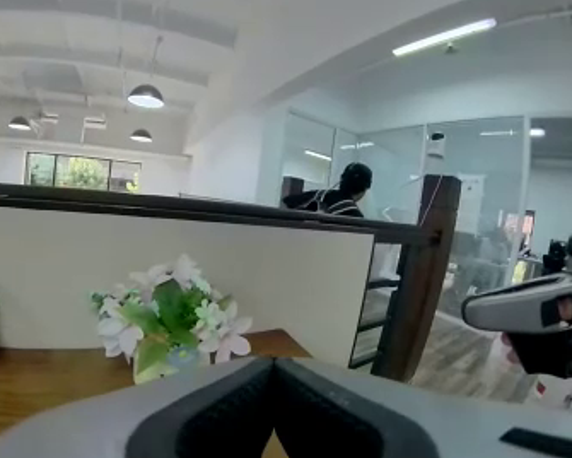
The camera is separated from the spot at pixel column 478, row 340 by 213 cm.
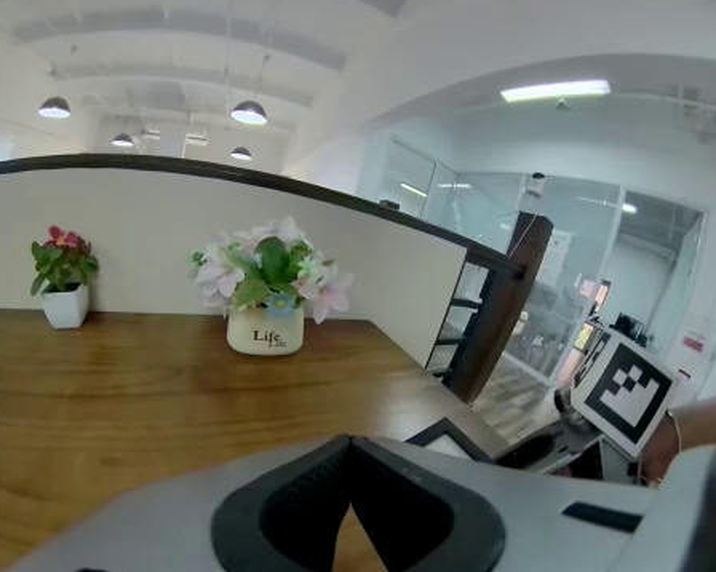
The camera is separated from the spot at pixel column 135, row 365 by 23 cm.
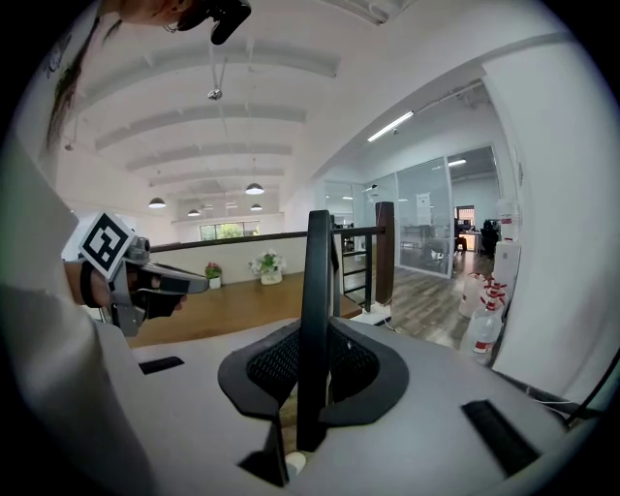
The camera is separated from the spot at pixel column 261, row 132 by 302 cm.
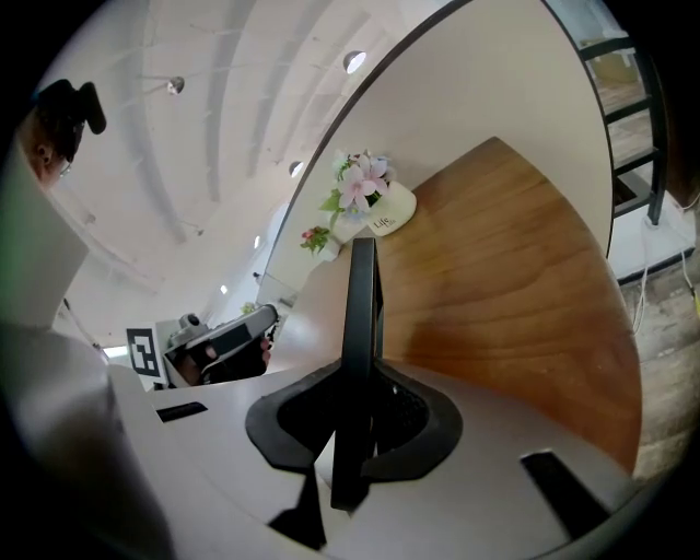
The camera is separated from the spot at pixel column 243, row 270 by 419 cm.
